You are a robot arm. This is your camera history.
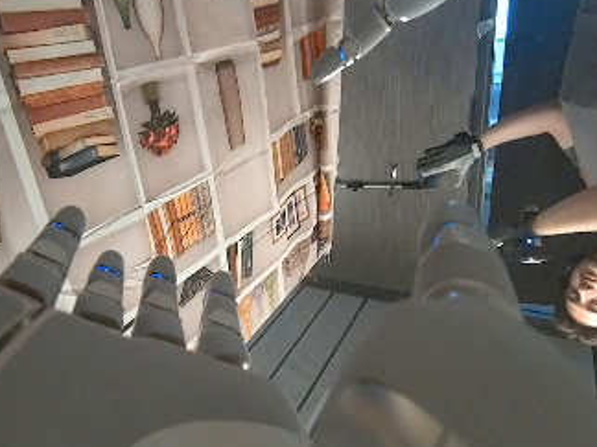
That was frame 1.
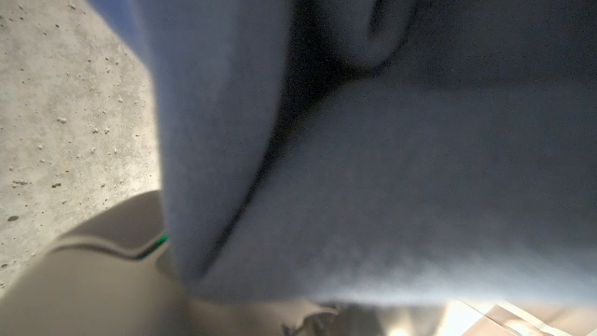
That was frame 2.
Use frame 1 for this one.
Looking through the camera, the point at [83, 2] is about 21.5 in away.
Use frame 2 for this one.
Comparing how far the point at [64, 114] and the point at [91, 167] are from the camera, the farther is the point at [91, 167].
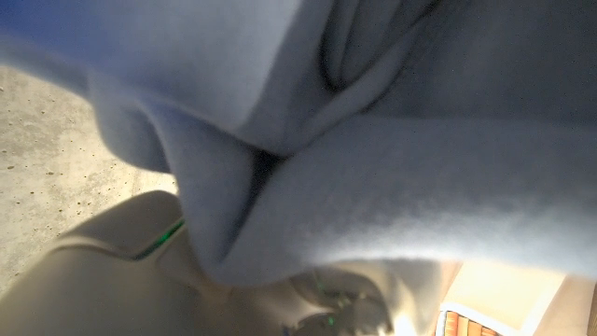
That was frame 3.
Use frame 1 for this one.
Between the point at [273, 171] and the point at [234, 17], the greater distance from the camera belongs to the point at [273, 171].
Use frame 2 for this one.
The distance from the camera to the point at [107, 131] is 13.2 in.
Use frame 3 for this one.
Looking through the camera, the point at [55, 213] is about 11.9 in away.
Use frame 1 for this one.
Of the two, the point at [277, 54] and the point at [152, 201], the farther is the point at [277, 54].
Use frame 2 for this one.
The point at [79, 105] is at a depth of 11.5 in.
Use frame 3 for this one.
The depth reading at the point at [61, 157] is 11.4 in.
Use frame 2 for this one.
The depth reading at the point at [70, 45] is 10.3 in.
